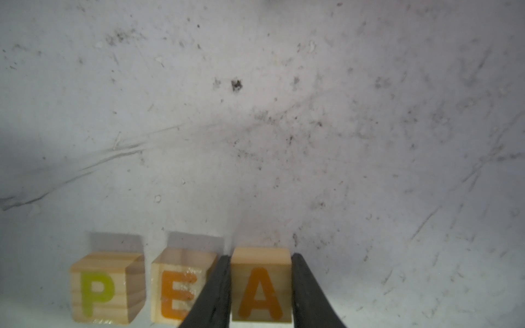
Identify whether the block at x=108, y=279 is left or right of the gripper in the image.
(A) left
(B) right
A
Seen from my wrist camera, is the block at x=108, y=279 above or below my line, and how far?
Down 0.4 centimetres.
